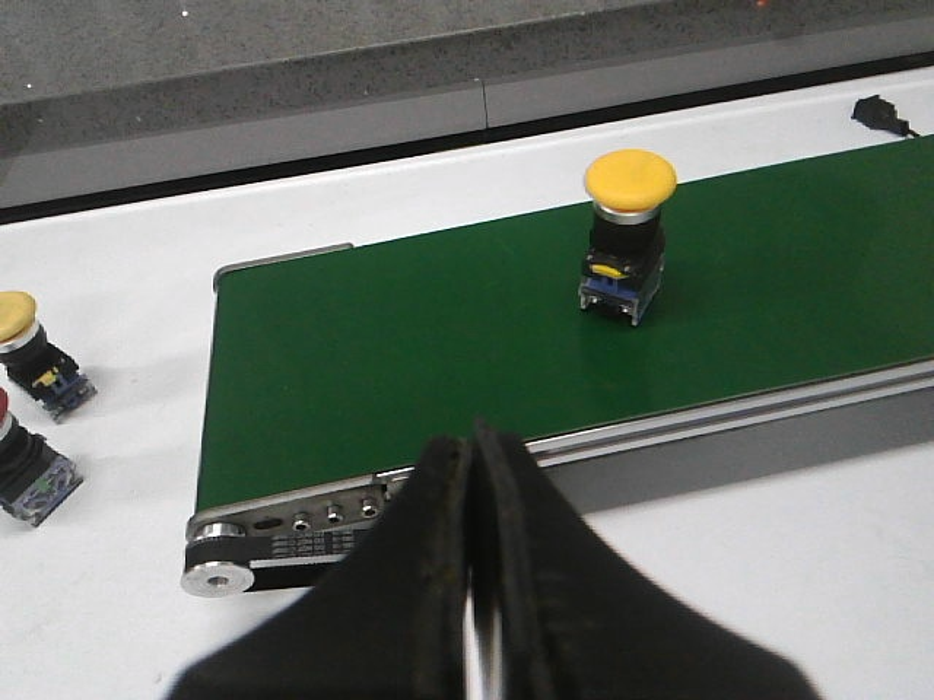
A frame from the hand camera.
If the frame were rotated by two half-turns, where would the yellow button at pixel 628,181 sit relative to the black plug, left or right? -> left
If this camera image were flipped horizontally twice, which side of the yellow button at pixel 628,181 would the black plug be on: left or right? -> right
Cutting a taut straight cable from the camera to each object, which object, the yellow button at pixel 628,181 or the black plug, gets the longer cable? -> the black plug
